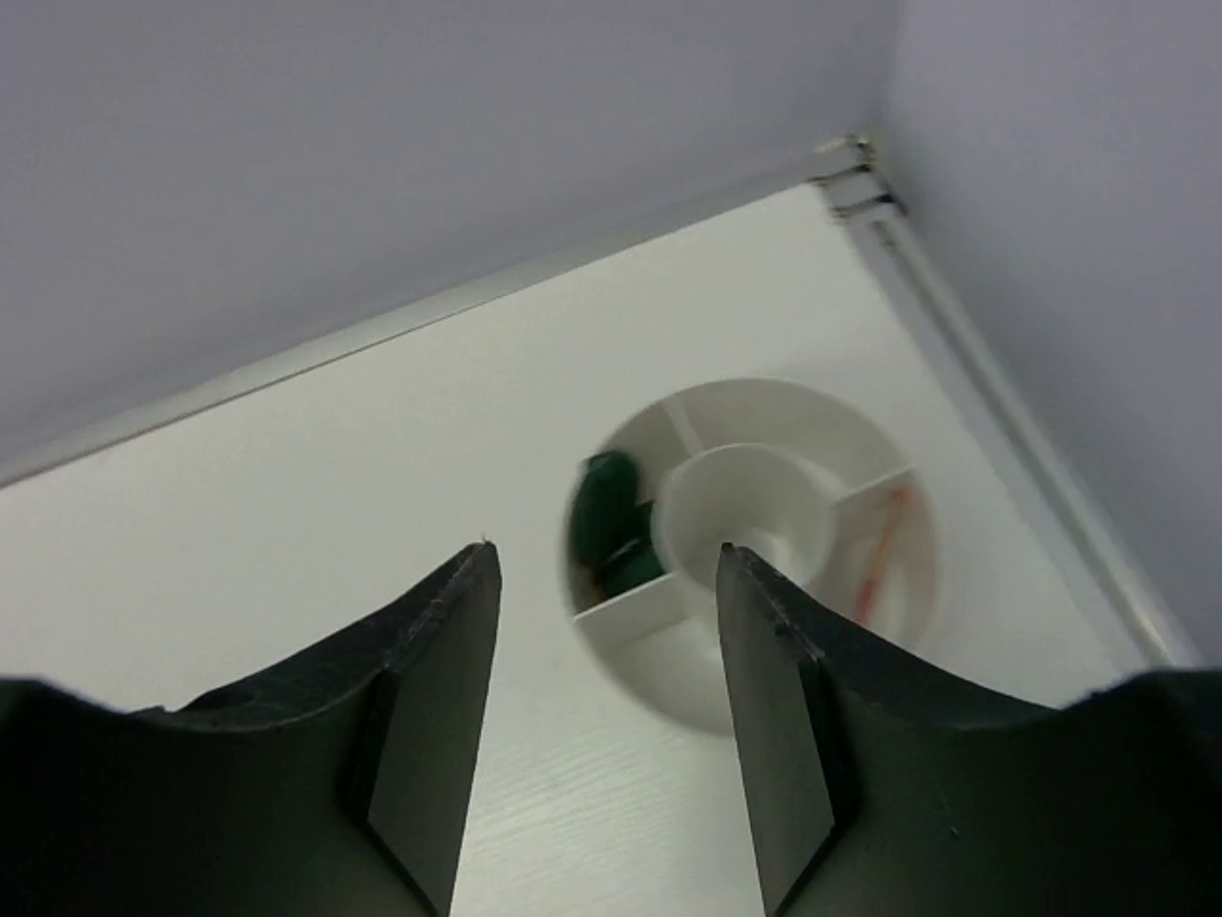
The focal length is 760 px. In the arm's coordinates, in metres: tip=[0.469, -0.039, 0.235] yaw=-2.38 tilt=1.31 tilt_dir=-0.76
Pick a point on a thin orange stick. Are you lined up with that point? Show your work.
Thin orange stick: at (881, 554)
Going straight down, the gripper lands at: (682, 698)
Offset right in the picture ~ 0.085 m
Offset up in the picture ~ 0.052 m
Picture right, in the arm's axes = (cos(yaw), sin(yaw)) = (cos(-2.38), sin(-2.38)) = (-0.724, -0.690)
Picture up, in the arm's axes = (-sin(yaw), cos(yaw)) = (0.690, -0.724)
Move = offset right * picture right + offset up * picture up = 0.085 * (-0.724, -0.690) + 0.052 * (0.690, -0.724) = (-0.026, -0.096) m
New position = tip + move = (0.469, -0.039) + (-0.026, -0.096) = (0.443, -0.135) m
Length of the move = sqrt((-0.026)**2 + (-0.096)**2) = 0.099 m
Lined up (within 0.02 m)? 0.099 >= 0.02, so no
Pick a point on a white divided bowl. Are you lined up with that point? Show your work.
White divided bowl: at (766, 467)
Going straight down, the gripper lands at: (682, 698)
Offset right in the picture ~ 0.040 m
Offset up in the picture ~ 0.074 m
Picture right, in the arm's axes = (cos(yaw), sin(yaw)) = (cos(-2.38), sin(-2.38)) = (-0.724, -0.690)
Picture up, in the arm's axes = (-sin(yaw), cos(yaw)) = (0.690, -0.724)
Move = offset right * picture right + offset up * picture up = 0.040 * (-0.724, -0.690) + 0.074 * (0.690, -0.724) = (0.022, -0.081) m
New position = tip + move = (0.469, -0.039) + (0.022, -0.081) = (0.491, -0.120) m
Length of the move = sqrt(0.022**2 + (-0.081)**2) = 0.084 m
Lined up (within 0.02 m)? 0.084 >= 0.02, so no
